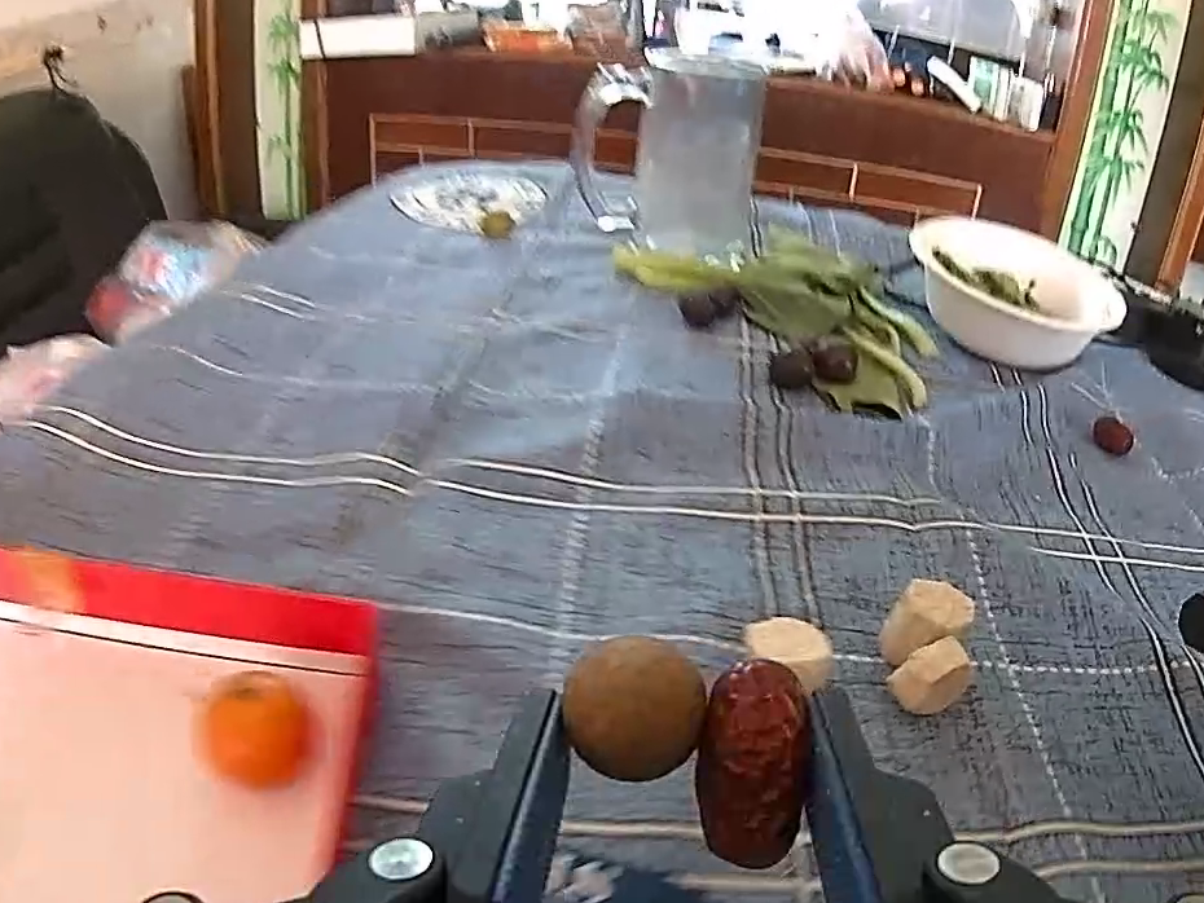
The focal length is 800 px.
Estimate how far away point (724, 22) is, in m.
1.100
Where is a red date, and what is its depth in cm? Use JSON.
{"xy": [755, 732], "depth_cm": 10.7}
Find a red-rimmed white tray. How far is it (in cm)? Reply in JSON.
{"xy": [14, 697], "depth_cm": 18.0}
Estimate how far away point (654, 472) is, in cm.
32.9
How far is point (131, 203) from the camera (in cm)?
95.9
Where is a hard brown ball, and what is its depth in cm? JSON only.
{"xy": [633, 691], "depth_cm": 10.8}
